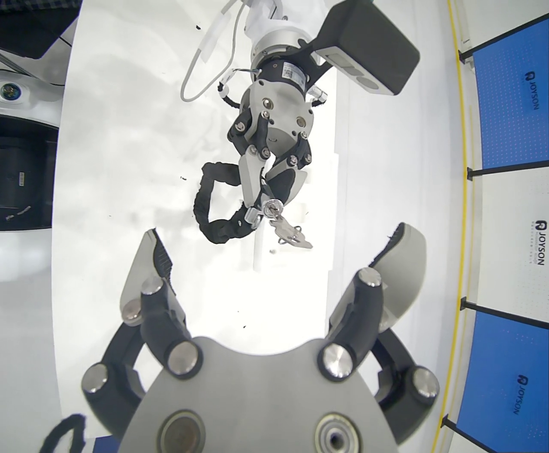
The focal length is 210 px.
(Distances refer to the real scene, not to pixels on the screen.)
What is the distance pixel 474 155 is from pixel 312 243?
288.6 cm

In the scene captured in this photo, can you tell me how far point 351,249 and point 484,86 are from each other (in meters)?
2.680

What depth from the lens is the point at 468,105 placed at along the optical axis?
84.87 inches

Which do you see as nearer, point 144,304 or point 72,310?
point 144,304

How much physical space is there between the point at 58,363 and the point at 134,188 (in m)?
0.344

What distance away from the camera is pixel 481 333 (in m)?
2.043

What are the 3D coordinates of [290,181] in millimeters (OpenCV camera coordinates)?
(19, -33, 193)

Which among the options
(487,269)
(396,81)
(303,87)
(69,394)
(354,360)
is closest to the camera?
(354,360)

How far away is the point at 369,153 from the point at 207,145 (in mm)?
1409

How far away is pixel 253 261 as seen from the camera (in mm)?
484

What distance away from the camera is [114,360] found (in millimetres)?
63

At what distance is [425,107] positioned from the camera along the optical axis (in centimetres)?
181.8

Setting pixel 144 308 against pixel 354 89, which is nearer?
pixel 144 308

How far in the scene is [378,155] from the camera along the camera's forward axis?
1.533 metres

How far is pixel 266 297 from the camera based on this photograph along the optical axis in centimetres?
50.0

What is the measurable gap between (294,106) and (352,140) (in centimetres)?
138.8

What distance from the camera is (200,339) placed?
0.062 meters

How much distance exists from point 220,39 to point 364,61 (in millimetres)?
450

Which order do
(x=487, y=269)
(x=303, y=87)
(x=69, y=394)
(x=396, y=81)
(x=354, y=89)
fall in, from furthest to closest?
(x=487, y=269) > (x=354, y=89) > (x=69, y=394) > (x=303, y=87) > (x=396, y=81)

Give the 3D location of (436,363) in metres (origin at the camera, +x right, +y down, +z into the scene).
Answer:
(1.762, 1.546, 1.980)

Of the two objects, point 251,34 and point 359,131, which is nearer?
point 251,34

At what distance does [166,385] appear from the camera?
0.168ft

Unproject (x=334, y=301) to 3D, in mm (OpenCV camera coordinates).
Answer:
(439, 574, 1363)
